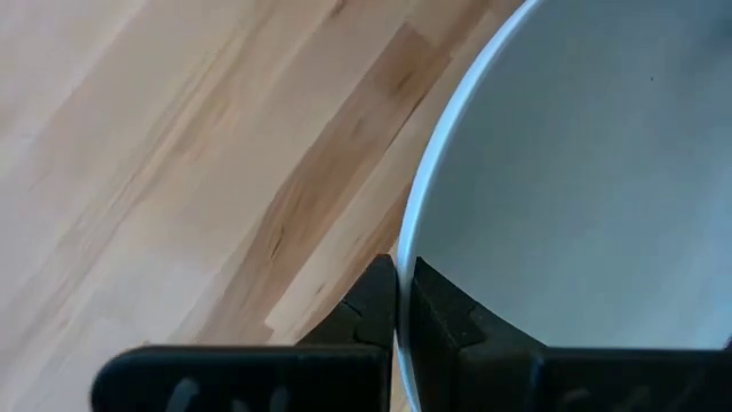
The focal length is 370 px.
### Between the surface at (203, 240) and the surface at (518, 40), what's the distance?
The distance from the surface at (203, 240) to the surface at (518, 40) is 21.7 centimeters.

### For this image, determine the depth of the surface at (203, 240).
The range from the camera to the surface at (203, 240) is 24.3 centimeters.

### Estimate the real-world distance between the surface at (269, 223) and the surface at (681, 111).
The segment joining the surface at (269, 223) and the surface at (681, 111) has a length of 22.1 centimeters.

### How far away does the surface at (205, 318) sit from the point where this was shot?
The surface at (205, 318) appears at a camera distance of 24.6 centimeters.

